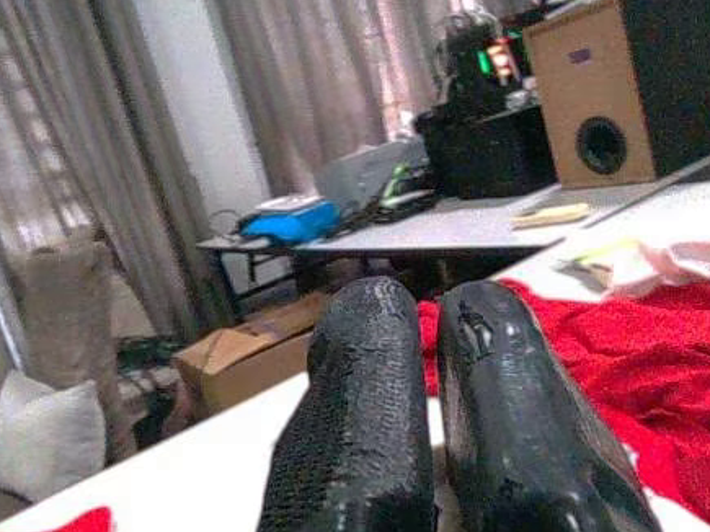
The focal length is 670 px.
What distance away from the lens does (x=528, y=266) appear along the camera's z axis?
87.5 centimetres

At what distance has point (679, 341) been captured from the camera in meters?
0.428

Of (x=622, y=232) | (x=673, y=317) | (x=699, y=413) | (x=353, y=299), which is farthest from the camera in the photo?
(x=622, y=232)

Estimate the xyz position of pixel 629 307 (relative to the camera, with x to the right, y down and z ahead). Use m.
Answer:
(0.228, 0.035, 0.542)

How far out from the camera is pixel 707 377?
1.256 ft

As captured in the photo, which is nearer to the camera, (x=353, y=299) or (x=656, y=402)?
(x=353, y=299)

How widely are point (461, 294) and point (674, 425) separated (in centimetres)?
35.0

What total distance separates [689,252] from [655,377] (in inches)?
7.21

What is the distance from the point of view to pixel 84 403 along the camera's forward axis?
4.102 ft

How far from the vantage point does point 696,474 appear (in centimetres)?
34.0

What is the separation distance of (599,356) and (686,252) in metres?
0.123

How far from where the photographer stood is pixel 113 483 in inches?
25.28

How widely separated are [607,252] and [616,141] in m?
0.510

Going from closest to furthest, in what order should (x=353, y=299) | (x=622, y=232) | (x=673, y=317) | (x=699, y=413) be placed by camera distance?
(x=353, y=299) → (x=699, y=413) → (x=673, y=317) → (x=622, y=232)

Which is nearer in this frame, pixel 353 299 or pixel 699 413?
pixel 353 299

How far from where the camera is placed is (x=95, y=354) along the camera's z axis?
131.2 centimetres

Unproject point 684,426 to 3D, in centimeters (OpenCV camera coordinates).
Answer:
(18.7, 9.2, 36.9)

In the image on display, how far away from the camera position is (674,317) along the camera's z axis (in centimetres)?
47.9

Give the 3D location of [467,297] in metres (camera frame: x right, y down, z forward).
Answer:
(0.014, 0.004, 0.082)

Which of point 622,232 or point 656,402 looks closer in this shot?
point 656,402

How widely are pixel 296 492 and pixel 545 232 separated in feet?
3.305

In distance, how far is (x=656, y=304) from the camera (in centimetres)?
56.5
